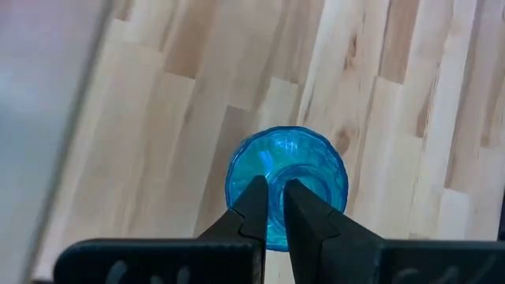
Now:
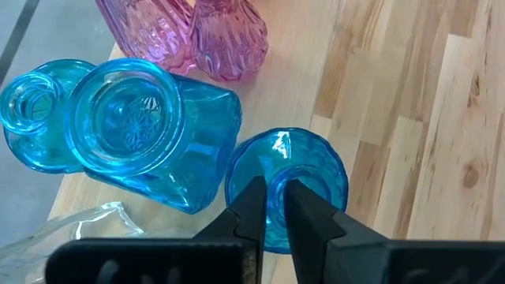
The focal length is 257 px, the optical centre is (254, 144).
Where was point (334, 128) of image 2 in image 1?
[197, 90]
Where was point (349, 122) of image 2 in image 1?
[216, 84]
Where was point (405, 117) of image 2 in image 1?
[280, 79]
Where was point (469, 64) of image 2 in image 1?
[348, 21]
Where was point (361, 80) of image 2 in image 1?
[231, 34]
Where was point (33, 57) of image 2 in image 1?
out of view
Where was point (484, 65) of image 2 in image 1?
[361, 24]
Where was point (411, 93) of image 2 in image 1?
[287, 51]
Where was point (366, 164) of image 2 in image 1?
[234, 133]
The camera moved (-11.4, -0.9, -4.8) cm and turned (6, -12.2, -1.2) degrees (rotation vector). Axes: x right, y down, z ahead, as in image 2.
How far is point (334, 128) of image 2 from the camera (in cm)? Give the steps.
Match in image 1: (197, 90)
Lens distortion: small
Without the rotation = (197, 90) rotated by (-6, 12.2, 1.2) degrees = (254, 118)
Shift in x = 254 − 334 = -80 px
Pixels from centre = 254 − 254 = 0 px
Depth = (focal length × move right − pixels from centre × move ahead) ÷ shift = (257 × (-11.4) − 0 × (-4.8)) ÷ (-80) = (-2929.8 − 0) ÷ (-80) = -2929.8 ÷ (-80) = 36.6 cm
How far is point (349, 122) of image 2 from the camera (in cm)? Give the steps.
Match in image 1: (216, 84)
Lens distortion: small
Without the rotation = (216, 84) rotated by (-6, 12.2, 1.2) degrees = (272, 112)
Shift in x = 272 − 349 = -77 px
Pixels from centre = 272 − 254 = 18 px
Depth = (focal length × move right − pixels from centre × move ahead) ÷ shift = (257 × (-11.4) − 18 × (-4.8)) ÷ (-77) = (-2929.8 − (-86.4)) ÷ (-77) = -2843.4 ÷ (-77) = 36.9 cm
